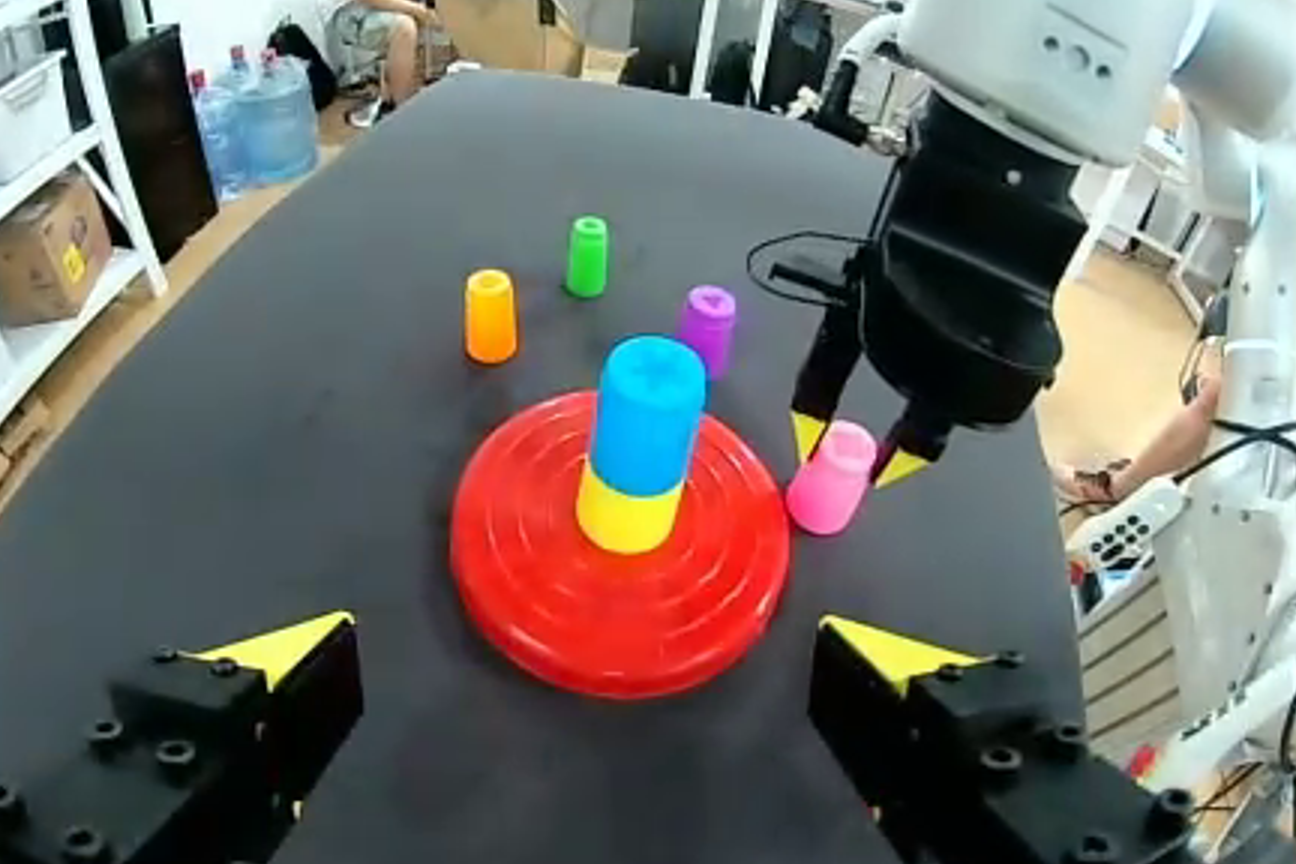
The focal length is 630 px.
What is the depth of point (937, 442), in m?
0.266
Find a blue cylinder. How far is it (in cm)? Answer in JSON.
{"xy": [652, 394], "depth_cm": 22.7}
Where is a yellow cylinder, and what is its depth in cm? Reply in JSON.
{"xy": [625, 523], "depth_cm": 27.2}
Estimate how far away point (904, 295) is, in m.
0.167
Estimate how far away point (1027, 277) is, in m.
0.172
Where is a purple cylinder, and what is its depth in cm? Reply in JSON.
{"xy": [706, 328], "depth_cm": 37.6}
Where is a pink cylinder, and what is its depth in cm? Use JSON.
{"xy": [832, 484], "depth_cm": 30.4}
